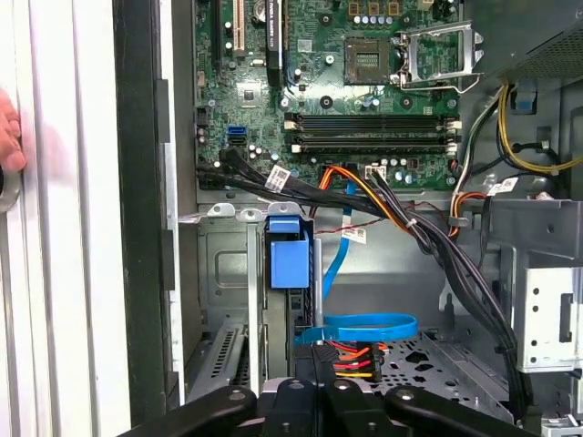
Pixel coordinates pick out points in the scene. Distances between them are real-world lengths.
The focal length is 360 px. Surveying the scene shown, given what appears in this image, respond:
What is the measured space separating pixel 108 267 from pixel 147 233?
0.209m

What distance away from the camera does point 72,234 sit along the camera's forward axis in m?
0.353

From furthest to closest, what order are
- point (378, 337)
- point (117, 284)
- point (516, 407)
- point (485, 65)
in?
point (117, 284) → point (485, 65) → point (516, 407) → point (378, 337)

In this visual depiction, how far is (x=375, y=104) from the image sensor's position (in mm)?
333

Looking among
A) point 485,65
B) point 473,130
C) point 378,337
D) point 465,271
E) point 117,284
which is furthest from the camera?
point 117,284

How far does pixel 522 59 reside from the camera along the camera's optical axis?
269mm

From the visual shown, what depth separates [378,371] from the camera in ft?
0.701

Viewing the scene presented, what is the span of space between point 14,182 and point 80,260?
0.095 metres

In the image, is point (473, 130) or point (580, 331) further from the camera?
point (473, 130)

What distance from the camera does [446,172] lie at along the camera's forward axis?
0.343m

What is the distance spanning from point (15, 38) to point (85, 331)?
0.290 metres

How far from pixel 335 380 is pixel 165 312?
10.3cm

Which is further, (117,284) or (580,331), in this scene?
(117,284)

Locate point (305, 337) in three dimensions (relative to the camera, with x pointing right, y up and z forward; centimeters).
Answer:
(0.9, -6.5, 20.6)

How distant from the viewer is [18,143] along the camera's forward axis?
33.7 centimetres

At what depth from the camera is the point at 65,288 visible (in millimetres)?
356

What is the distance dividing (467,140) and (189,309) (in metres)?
0.300

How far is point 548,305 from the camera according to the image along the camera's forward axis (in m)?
0.203

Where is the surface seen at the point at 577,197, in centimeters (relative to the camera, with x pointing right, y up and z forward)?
(26.4, 2.3, 32.7)

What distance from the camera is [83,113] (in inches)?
13.64

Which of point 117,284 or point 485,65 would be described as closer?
point 485,65

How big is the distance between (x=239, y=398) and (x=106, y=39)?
1.193 feet

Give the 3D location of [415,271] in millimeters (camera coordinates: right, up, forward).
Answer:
(128, -50, 366)
